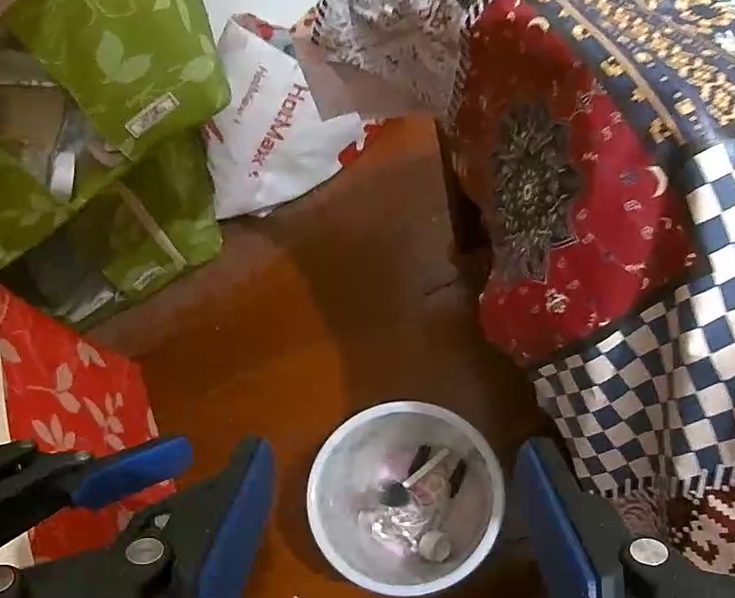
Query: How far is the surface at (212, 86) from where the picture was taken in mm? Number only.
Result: 512
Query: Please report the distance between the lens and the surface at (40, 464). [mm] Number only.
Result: 163
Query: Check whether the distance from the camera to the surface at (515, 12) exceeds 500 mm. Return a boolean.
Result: False
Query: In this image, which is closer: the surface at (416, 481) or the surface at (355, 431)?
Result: surface at (355, 431)
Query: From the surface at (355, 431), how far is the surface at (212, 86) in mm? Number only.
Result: 387
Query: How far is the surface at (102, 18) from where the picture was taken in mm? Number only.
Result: 387
